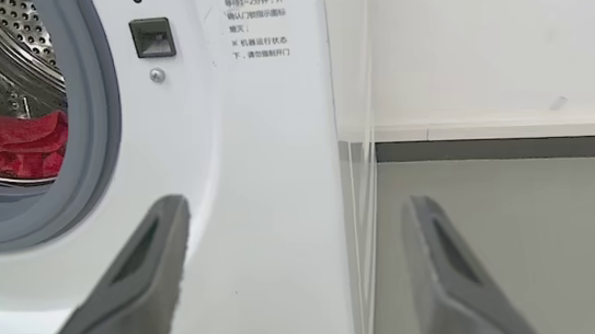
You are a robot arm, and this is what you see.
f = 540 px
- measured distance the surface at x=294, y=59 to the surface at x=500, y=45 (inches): 26.7
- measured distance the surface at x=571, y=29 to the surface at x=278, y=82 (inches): 27.9
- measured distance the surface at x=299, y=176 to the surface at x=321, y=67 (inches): 2.8
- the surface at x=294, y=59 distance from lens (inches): 10.8
